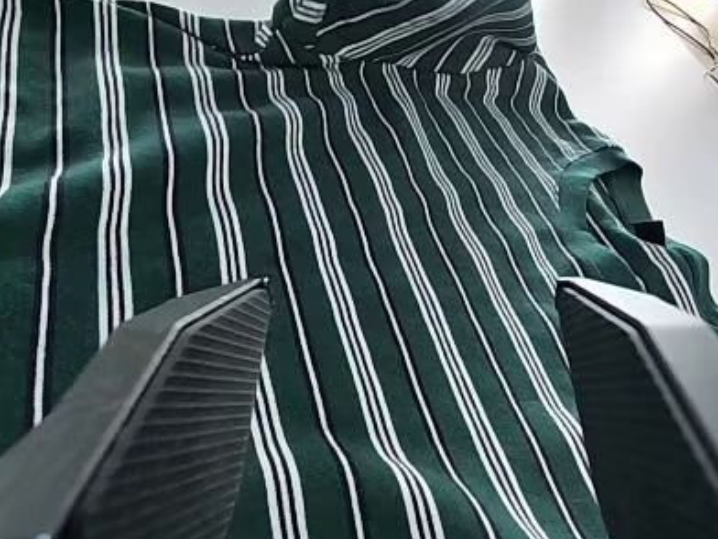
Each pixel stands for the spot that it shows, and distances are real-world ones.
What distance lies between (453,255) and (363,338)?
0.07 meters

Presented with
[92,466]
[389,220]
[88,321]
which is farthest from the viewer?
[389,220]

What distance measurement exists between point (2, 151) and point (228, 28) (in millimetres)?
134

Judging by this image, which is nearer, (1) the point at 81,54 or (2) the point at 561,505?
(2) the point at 561,505

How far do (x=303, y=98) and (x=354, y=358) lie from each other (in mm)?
151

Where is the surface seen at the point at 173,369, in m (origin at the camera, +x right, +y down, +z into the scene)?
(-0.023, 0.012, 0.072)

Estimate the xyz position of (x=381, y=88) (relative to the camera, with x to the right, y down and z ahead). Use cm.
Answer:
(1.3, -10.2, 31.3)

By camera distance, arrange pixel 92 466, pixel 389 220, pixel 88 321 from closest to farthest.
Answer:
pixel 92 466, pixel 88 321, pixel 389 220

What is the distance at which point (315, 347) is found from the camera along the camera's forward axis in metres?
0.19

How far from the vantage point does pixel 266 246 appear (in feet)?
0.70

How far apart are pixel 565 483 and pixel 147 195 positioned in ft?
0.59

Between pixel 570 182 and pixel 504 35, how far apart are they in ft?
0.32

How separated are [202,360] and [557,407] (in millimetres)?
166

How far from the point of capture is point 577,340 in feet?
0.29

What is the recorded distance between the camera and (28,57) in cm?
24.4

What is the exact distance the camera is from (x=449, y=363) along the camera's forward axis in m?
0.21

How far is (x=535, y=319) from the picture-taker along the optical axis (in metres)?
0.24

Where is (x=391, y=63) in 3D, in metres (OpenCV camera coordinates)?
(0.019, -0.120, 0.321)

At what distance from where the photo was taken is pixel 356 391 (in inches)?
7.28

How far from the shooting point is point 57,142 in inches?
8.57

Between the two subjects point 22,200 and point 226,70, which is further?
point 226,70

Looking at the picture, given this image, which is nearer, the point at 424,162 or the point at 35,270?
the point at 35,270

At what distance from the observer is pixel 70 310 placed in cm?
17.5
